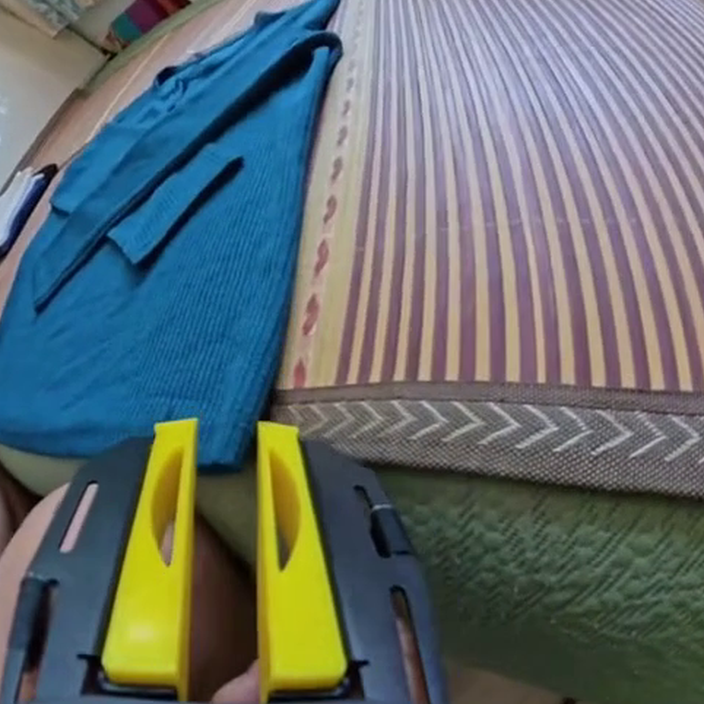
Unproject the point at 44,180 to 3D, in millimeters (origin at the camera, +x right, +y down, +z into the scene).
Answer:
(-1265, -837, 1396)

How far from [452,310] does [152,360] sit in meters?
0.32

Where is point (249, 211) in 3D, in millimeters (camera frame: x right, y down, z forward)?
(-114, -171, 470)

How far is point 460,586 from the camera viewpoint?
0.24 meters

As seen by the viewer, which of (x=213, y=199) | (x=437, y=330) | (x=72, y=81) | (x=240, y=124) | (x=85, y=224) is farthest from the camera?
(x=72, y=81)

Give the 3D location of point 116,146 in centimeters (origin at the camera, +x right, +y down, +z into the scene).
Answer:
(-56.8, -57.2, 89.8)

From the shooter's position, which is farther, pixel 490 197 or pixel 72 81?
pixel 72 81

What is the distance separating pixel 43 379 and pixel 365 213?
23.65 inches

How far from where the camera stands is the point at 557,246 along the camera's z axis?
0.925 feet

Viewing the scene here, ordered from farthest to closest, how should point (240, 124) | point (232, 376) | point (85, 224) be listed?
point (85, 224)
point (240, 124)
point (232, 376)

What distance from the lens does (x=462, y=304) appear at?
290mm

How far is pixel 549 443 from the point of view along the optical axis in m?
0.22

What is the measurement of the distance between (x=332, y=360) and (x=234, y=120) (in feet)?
1.75

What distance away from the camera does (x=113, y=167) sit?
0.80 metres

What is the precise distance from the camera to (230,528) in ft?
1.03

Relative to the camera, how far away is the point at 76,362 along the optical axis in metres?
0.52

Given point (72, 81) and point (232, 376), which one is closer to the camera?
point (232, 376)

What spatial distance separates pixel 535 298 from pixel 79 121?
2.49 metres

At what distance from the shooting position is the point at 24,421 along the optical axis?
54.6 cm

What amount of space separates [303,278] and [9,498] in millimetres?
876

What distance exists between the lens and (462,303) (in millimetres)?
291

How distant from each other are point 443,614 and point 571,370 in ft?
0.59

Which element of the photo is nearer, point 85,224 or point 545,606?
point 545,606
